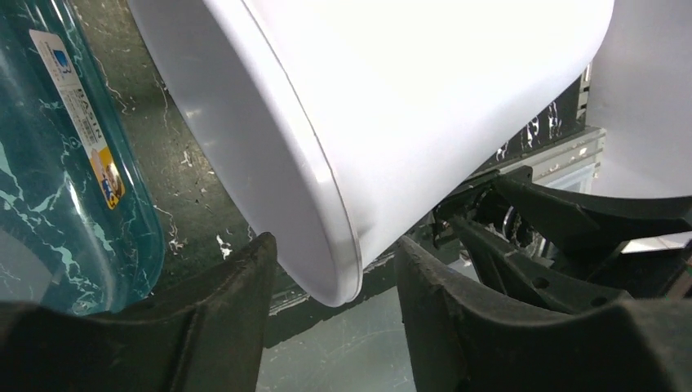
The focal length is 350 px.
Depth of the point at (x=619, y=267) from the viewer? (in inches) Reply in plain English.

The camera's distance to the point at (x=619, y=267) comes out to 8 inches.

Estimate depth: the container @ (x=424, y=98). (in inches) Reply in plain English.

Seen from the camera, the container @ (x=424, y=98) lies at a depth of 6 inches.

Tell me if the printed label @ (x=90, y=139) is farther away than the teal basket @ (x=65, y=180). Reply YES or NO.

NO

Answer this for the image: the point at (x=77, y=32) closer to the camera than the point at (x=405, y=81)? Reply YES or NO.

NO

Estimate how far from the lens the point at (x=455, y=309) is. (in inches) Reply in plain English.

The distance between the lens and the point at (x=455, y=309) is 3 inches.

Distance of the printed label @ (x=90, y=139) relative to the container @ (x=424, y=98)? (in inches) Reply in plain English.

The distance from the container @ (x=424, y=98) to the printed label @ (x=90, y=139) is 9 inches.

